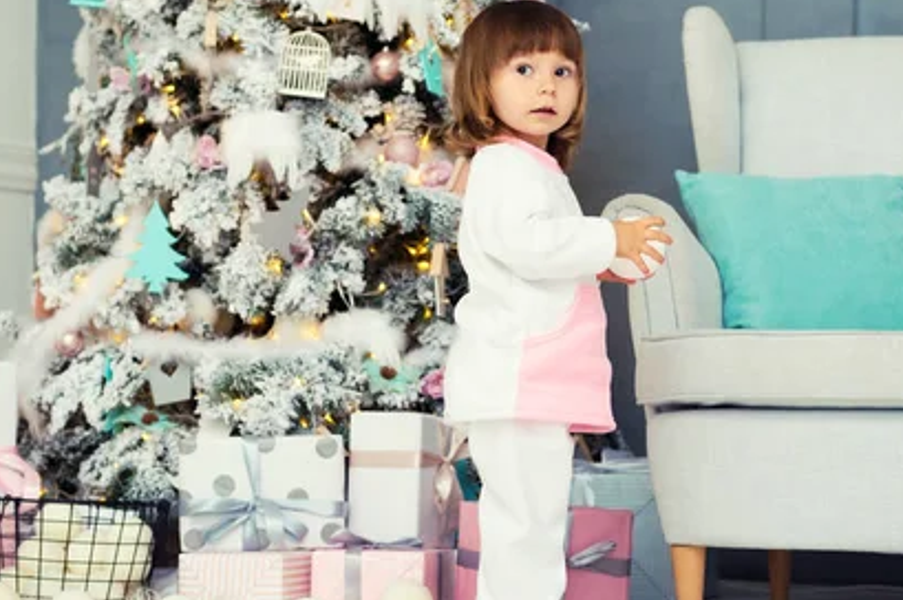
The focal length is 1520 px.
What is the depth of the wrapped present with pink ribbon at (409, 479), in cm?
237.3
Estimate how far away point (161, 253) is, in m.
2.70
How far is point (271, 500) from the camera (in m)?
2.35
